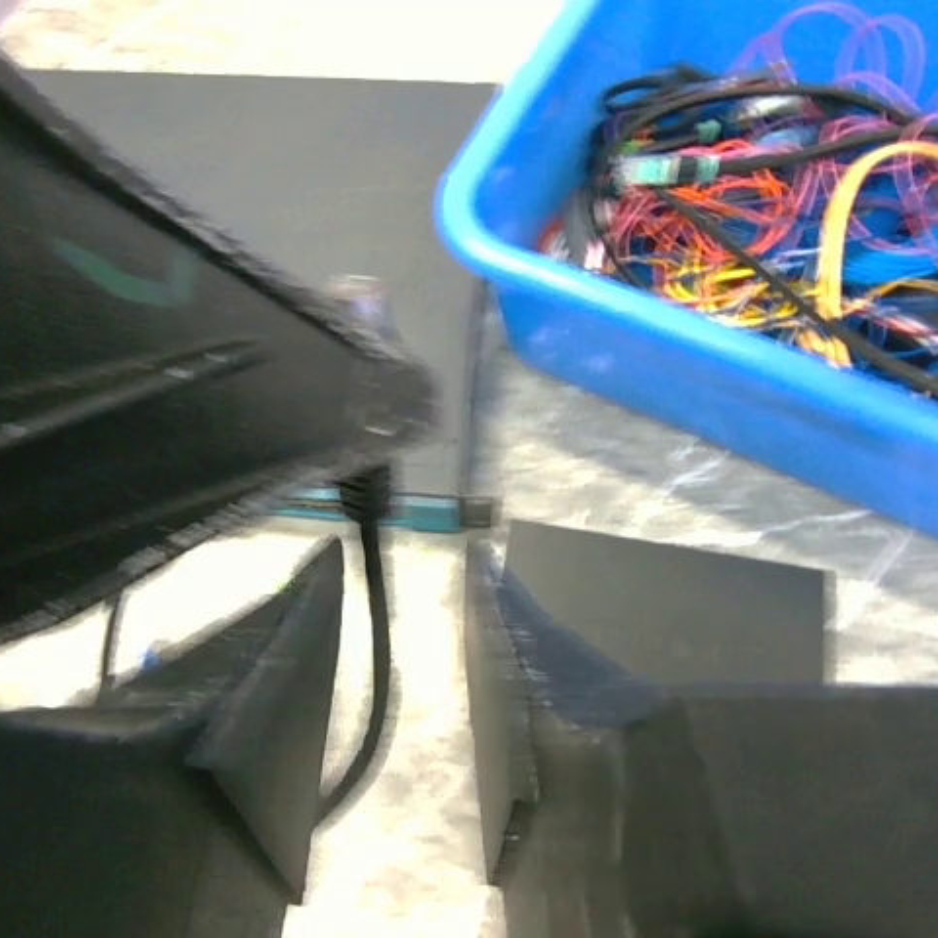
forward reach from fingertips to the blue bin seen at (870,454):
14.8 cm.
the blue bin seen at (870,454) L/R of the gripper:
Right.
